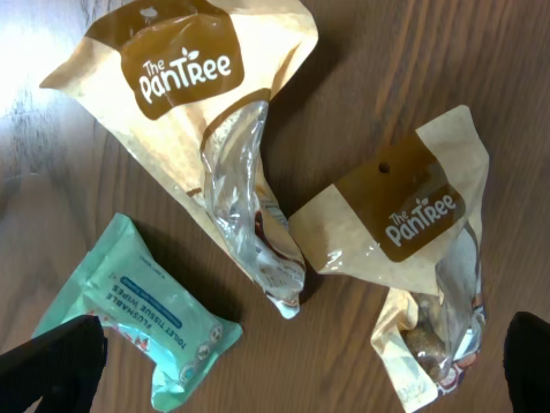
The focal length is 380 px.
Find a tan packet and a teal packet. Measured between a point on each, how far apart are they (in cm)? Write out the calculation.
Tan packet: at (175, 72), depth ~ 19.2 cm
Teal packet: at (119, 287), depth ~ 22.5 cm
Gap in the image plane ~ 12.6 cm
Depth gap = 22.5 - 19.2 = 3.3 cm
Total distance = sqrt(gap in the image plane**2 + depth gap**2) = sqrt(12.6**2 + 3.3**2) = 13.0 cm
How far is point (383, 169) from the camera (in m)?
0.252
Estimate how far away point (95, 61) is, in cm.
20.4
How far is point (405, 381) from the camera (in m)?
0.264
